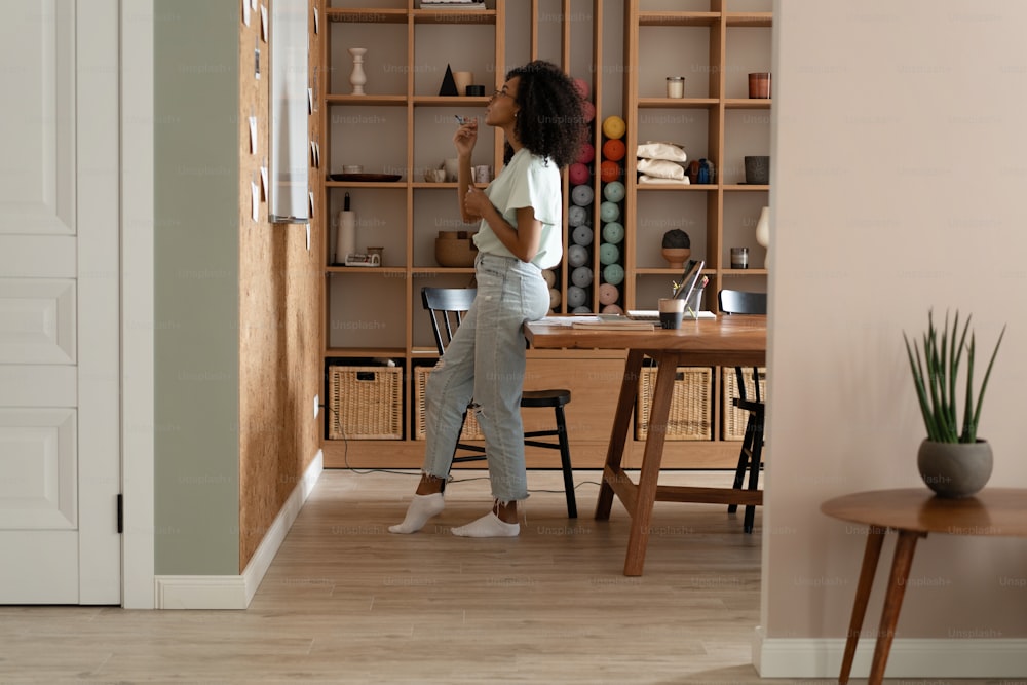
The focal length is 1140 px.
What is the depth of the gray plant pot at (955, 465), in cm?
237.7
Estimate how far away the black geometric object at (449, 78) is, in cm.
523.4
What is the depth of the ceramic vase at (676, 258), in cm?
535.5
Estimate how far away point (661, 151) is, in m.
5.215
